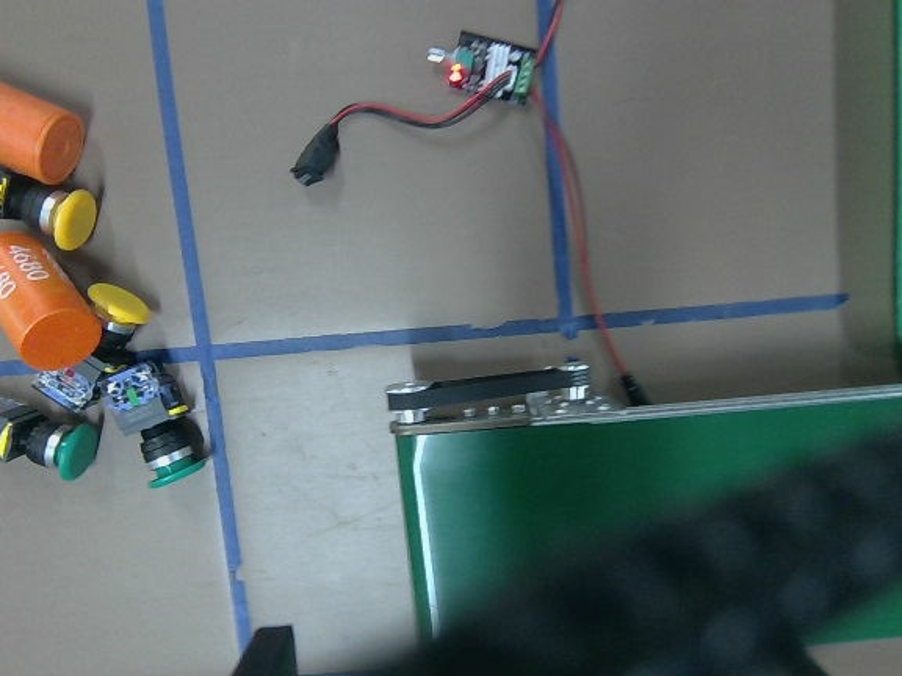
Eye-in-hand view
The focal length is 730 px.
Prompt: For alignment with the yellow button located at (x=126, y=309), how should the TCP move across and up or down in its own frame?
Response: To center the yellow button located at (x=126, y=309) on the tool axis, the gripper moves 219 mm to the left and 67 mm up.

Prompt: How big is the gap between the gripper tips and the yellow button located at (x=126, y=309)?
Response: Measured at the fingertips, my distance to the yellow button located at (x=126, y=309) is 376 mm.

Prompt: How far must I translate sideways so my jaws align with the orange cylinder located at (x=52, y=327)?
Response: The sideways correction needed to align the end effector with the orange cylinder located at (x=52, y=327) is 244 mm to the left.

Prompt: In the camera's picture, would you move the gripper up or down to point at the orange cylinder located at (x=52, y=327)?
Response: In my own camera frame, to point at the orange cylinder located at (x=52, y=327) I have to go up.

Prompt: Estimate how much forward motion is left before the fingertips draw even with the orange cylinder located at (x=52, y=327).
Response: The axial distance from the jaws to the orange cylinder located at (x=52, y=327) is 259 mm.

